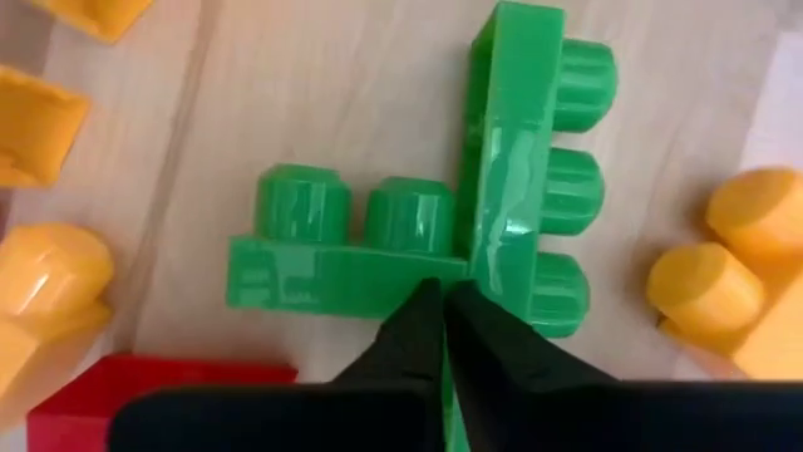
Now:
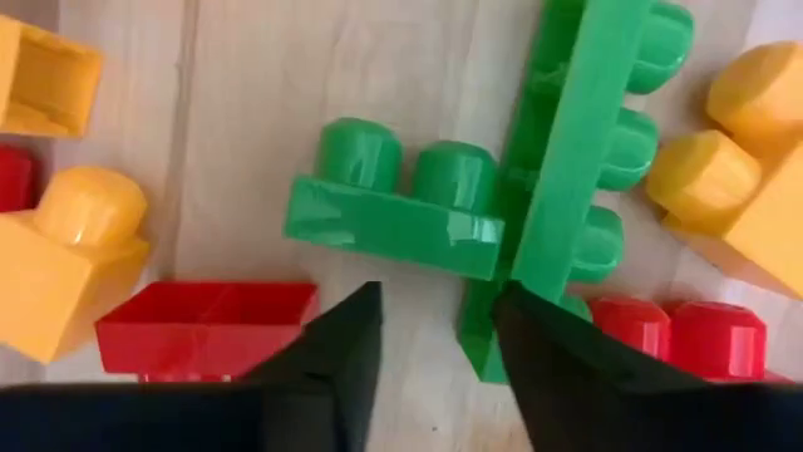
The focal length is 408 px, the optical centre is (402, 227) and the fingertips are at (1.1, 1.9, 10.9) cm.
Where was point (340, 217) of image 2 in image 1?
[284, 277]
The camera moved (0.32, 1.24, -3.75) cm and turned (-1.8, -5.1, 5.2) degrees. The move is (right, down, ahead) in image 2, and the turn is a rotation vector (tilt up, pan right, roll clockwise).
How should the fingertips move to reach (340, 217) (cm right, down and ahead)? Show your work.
In image 1: (284, 277)
Lens distortion: small
With the camera's turn undone = (284, 277) rotated by (1.8, 5.1, -5.2) degrees = (327, 272)
Parallax in y = 272 − 217 = 55 px
Pixels from centre = 272 − 227 = 45 px
Depth = (focal length × move down − pixels from centre × move ahead) / parallax = (408 × 1.24 − 45 × (-3.75)) / 55 = (505.92 − (-168.75)) / 55 = 674.67 / 55 = 12.3 cm
Right of the camera = (x − centre x) × depth / focal length = (340 − 402) × 12.3 / 408 = -1.9 cm
Down from the camera = (y − centre y) × depth / focal length = (217 − 227) × 12.3 / 408 = -0.3 cm
From the fingertips = (right, down, depth) − fingertips = (-1.9, -0.3, 12.3) − (1.1, 1.9, 10.9) = (-3.0, -2.2, 1.4) cm
Between the fingers? no
